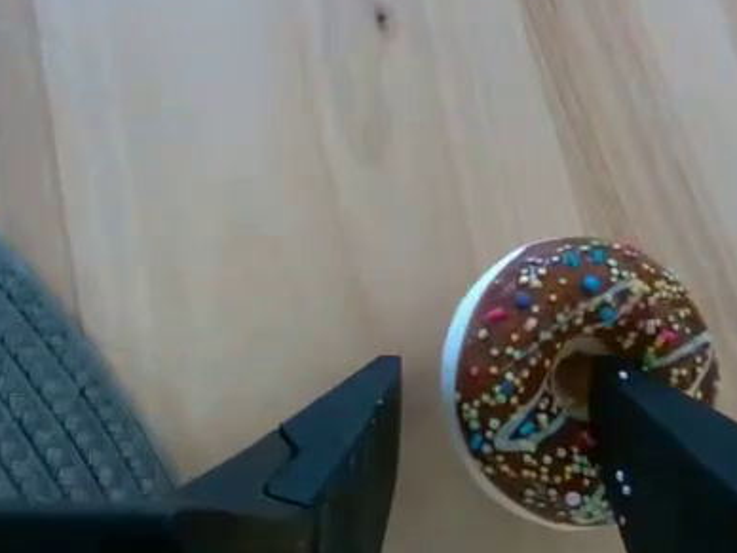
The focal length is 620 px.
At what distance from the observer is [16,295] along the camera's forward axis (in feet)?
0.36

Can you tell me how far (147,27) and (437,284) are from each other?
0.243ft

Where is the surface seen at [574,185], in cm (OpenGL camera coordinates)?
(4.1, 1.8, -11.8)

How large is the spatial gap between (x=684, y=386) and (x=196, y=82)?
0.339 ft

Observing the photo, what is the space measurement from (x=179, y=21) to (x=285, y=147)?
1.28 inches

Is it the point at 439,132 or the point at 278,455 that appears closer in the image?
the point at 278,455

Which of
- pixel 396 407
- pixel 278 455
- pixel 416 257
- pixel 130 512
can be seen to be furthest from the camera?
pixel 416 257

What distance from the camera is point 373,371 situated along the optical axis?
96mm

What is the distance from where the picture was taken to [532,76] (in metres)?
0.12

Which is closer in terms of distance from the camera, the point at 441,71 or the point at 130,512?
the point at 130,512

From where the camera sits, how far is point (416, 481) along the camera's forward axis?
105 mm

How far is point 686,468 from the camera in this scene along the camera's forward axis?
6.8cm

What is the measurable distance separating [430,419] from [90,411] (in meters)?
0.06

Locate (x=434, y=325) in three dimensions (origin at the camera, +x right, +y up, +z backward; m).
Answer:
(0.012, -0.009, -0.112)

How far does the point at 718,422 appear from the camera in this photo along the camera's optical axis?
0.07 meters

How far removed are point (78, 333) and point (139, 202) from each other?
0.03 m

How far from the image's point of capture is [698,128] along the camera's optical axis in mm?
122

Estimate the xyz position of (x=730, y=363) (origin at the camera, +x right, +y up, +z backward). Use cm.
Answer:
(7.0, -1.7, -11.2)

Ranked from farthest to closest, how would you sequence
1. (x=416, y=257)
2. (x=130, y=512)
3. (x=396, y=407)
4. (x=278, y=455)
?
(x=416, y=257), (x=396, y=407), (x=278, y=455), (x=130, y=512)

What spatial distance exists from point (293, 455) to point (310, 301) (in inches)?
1.81

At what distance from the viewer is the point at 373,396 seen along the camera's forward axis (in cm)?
8.6

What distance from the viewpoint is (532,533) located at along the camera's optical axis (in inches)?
4.09
